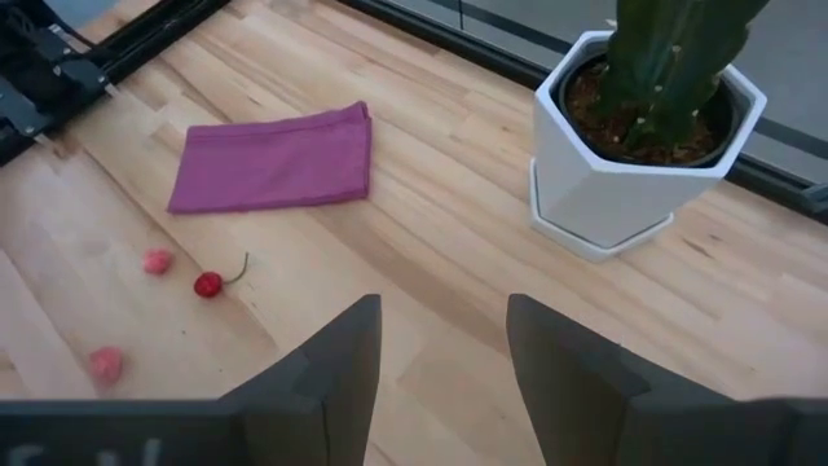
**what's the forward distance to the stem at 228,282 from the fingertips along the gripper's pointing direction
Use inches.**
10.9 in.

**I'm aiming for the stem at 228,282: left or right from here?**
Left.

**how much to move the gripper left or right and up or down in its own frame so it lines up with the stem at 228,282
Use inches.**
7.6 in left; 5.3 in down.

